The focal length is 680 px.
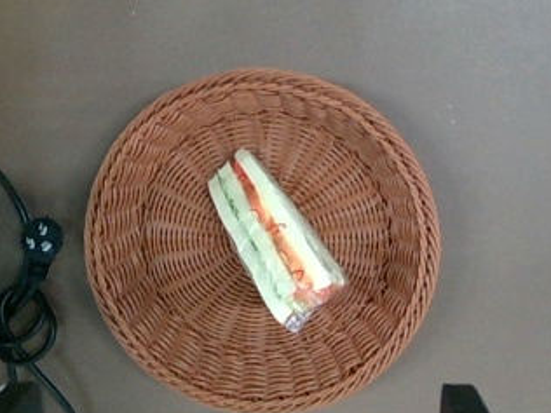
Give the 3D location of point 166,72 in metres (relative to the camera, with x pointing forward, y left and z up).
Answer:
(0.590, 0.095, 0.118)

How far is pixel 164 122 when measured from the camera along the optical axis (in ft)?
1.820

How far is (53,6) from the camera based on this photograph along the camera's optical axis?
0.585m

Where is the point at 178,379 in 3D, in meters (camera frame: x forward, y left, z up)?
(0.589, 0.082, -0.147)

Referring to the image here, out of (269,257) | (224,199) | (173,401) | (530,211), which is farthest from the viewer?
(173,401)

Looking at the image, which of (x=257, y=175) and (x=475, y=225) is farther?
(x=475, y=225)

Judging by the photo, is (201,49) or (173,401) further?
(173,401)

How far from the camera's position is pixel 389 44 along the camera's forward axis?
572 mm

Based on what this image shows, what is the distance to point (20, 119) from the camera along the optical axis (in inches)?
23.91

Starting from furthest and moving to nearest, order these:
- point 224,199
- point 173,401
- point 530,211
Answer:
point 173,401 > point 530,211 > point 224,199

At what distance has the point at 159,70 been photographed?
0.590 metres

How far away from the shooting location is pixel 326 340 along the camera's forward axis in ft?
1.998

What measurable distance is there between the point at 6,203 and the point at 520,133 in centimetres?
46.5

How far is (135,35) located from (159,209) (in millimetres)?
153

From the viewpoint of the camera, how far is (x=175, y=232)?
60.4 centimetres

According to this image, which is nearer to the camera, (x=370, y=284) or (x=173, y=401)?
(x=370, y=284)

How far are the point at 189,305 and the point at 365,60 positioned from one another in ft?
0.882

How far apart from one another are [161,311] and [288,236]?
0.548ft

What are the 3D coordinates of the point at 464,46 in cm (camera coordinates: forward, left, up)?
(56.8, -16.2, 13.8)

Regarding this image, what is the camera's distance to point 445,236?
603mm

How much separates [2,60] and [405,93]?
0.355m

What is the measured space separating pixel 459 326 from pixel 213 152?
0.274m

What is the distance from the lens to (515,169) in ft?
1.926
